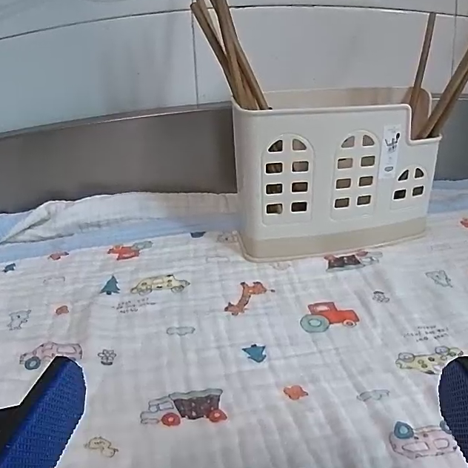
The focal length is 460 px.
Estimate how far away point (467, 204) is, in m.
0.516
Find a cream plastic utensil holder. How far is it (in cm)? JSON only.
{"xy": [332, 174], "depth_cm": 39.0}
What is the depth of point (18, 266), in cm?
41.4
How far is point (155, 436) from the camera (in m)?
0.254
